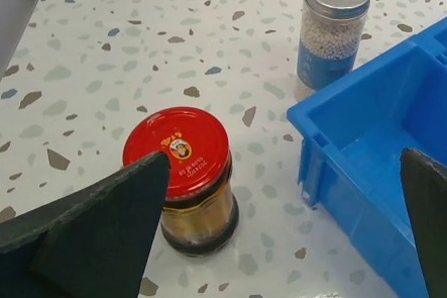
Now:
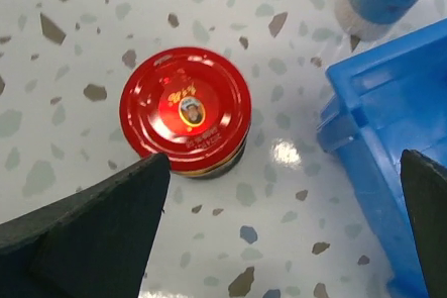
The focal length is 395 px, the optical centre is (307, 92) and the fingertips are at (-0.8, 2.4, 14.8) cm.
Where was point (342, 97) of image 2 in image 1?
[304, 128]
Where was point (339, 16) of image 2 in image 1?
[298, 98]
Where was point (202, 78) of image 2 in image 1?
[187, 125]
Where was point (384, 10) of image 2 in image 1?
[328, 75]
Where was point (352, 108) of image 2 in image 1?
[313, 135]
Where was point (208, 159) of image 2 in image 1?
[198, 184]
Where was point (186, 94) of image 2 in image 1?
[174, 138]
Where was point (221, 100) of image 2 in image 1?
[203, 138]
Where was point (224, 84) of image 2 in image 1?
[204, 127]
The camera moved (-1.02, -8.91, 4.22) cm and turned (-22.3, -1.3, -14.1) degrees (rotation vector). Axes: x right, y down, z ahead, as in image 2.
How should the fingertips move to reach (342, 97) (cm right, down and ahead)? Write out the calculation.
Match in image 1: (304, 128)
Lens distortion: small
Without the rotation = (304, 128) rotated by (22.3, 1.3, 14.1) degrees = (324, -29)
Shift in y = -29 - 97 = -126 px
Pixels from centre = -29 - 92 = -121 px
Depth = (focal length × move down - pixels from centre × move ahead) / shift = (395 × (-8.91) - (-121) × 4.22) / (-126) = (-3519.45 - (-510.62)) / (-126) = -3008.83 / (-126) = 23.9 cm
Right of the camera = (x - centre x) × depth / focal length = (342 - 307) × 23.9 / 395 = 2.1 cm
Down from the camera = (y - centre y) × depth / focal length = (97 - 92) × 23.9 / 395 = 0.3 cm
Offset = (right, down, depth) - fingertips = (2.1, 0.3, 23.9) - (-0.8, 2.4, 14.8) = (2.9, -2.1, 9.1) cm
Between the fingers? no
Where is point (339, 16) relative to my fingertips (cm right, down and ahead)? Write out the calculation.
Match in image 1: (298, 98)
Lens distortion: small
Without the rotation = (298, 98) rotated by (22.3, 1.3, 14.1) degrees = (325, -63)
Shift in y = -63 - 16 = -79 px
Pixels from centre = -63 - 92 = -155 px
Depth = (focal length × move down - pixels from centre × move ahead) / shift = (395 × (-8.91) - (-155) × 4.22) / (-79) = (-3519.45 - (-654.1)) / (-79) = -2865.35 / (-79) = 36.3 cm
Right of the camera = (x - centre x) × depth / focal length = (339 - 307) × 36.3 / 395 = 2.9 cm
Down from the camera = (y - centre y) × depth / focal length = (16 - 92) × 36.3 / 395 = -7.0 cm
Offset = (right, down, depth) - fingertips = (2.9, -7.0, 36.3) - (-0.8, 2.4, 14.8) = (3.7, -9.4, 21.5) cm
Between the fingers? no
